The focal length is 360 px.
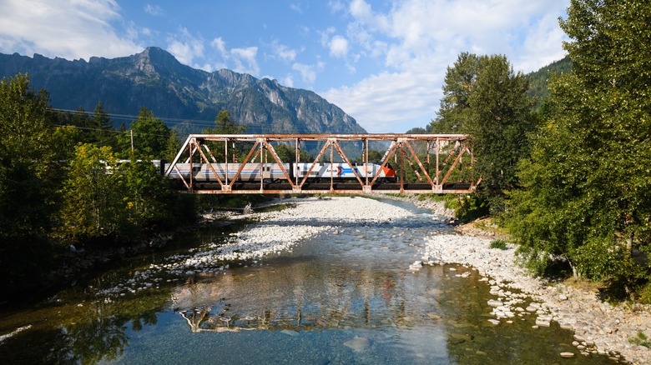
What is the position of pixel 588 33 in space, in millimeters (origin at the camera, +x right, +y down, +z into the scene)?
(12371, -6999, 16797)

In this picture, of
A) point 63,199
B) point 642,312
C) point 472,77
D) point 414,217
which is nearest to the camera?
point 642,312

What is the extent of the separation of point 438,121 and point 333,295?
5520 cm

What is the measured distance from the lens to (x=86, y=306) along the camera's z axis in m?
17.5

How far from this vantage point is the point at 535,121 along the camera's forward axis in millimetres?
35688

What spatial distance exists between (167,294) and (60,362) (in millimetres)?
6874

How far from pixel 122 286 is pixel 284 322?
11417mm

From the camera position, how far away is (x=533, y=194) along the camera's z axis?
741 inches

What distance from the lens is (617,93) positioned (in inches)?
512

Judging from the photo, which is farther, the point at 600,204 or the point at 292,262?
the point at 292,262

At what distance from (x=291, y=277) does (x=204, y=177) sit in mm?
25359

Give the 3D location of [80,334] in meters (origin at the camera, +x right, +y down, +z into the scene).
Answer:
(-9.88, 6.14, 14.41)

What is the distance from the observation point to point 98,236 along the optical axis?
92.9 feet

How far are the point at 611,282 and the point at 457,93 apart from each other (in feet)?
165

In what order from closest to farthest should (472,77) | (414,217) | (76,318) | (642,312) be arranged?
1. (642,312)
2. (76,318)
3. (414,217)
4. (472,77)

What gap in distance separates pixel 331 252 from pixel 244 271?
7.92 meters

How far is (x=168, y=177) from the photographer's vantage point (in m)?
39.0

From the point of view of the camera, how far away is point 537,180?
18625mm

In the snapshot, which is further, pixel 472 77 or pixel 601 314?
pixel 472 77

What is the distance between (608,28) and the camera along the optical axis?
15625mm

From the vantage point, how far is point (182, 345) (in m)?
13.3

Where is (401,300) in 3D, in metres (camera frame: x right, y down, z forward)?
(3.80, 5.88, 17.81)

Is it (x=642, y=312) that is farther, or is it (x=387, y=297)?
(x=387, y=297)
